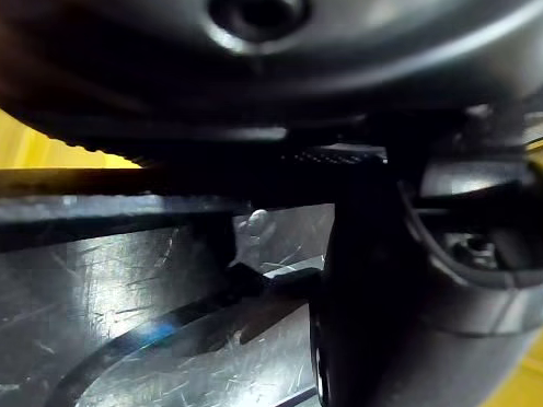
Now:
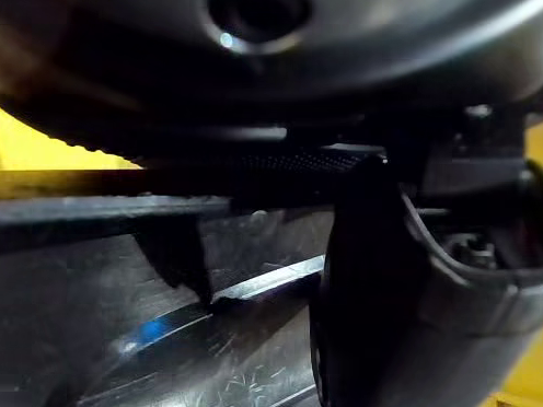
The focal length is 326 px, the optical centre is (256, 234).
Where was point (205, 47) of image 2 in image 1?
on the gripper
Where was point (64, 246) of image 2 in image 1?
on the gripper
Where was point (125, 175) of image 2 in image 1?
on the gripper
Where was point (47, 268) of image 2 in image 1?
on the gripper
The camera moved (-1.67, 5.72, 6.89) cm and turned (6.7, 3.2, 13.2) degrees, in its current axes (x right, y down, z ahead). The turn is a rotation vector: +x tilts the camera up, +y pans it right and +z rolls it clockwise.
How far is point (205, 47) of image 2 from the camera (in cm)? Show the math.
In image 1: it moves with the camera, so can't triangulate
Estimated depth ≈ 4.4 cm
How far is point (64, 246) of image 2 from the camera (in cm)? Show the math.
In image 1: it moves with the camera, so can't triangulate
Estimated depth ≈ 6.2 cm
